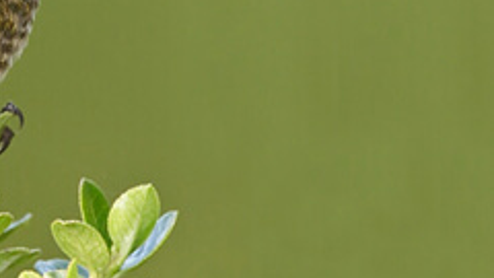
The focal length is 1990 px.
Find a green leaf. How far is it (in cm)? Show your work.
Pixel: (132, 219)
Endpoints: (114, 258), (149, 184)
Size in pixels = √((149 - 114)² + (258 - 184)²) = 82 px
Real size ≈ 1.2 cm
Distance = focal length · real size / size in pixels = 1990 · 1.2 / 82 = 29.1 cm
